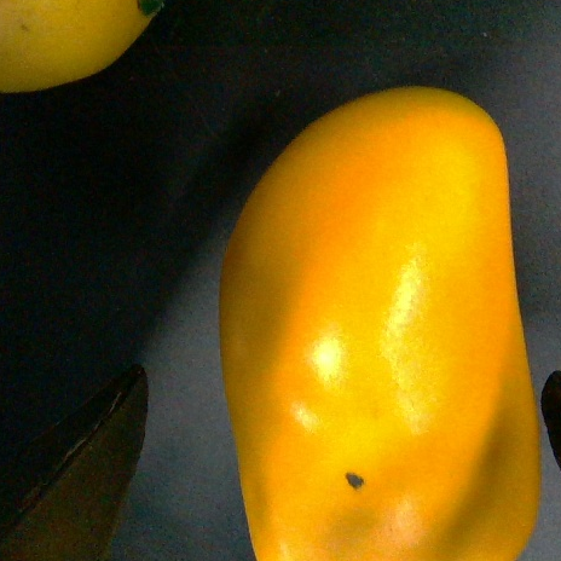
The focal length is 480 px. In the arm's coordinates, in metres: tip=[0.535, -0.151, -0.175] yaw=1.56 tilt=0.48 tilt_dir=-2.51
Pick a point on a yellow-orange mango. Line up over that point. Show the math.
Yellow-orange mango: pixel (382, 334)
Going straight down, the gripper lands at: (342, 385)
Gap right in the picture ≈ 0.010 m
Gap up in the picture ≈ 0.018 m
Picture right, in the arm's axes = (cos(yaw), sin(yaw)) = (cos(1.56), sin(1.56)) = (0.011, 1.000)
Picture up, in the arm's axes = (-sin(yaw), cos(yaw)) = (-1.000, 0.011)
Move = gap right × picture right + gap up × picture up = 0.010 × (0.011, 1.000) + 0.018 × (-1.000, 0.011) = (-0.018, 0.010) m
New position = tip + move = (0.535, -0.151) + (-0.018, 0.010) = (0.517, -0.141) m
Length of the move = √((-0.018)² + 0.010²) = 0.021 m
Lined up already (within 0.02 m)? 0.021 ≥ 0.02, so no
